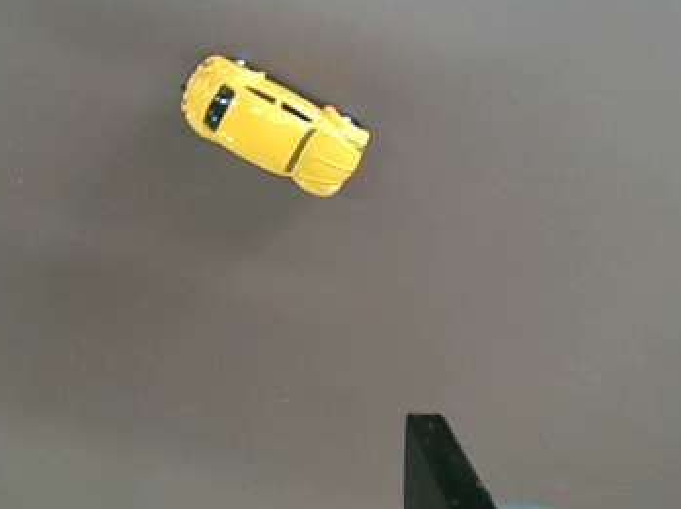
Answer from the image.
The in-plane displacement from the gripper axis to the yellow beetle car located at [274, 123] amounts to 3.2 cm to the right and 5.2 cm up.
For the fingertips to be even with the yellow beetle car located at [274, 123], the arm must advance 24.3 cm.
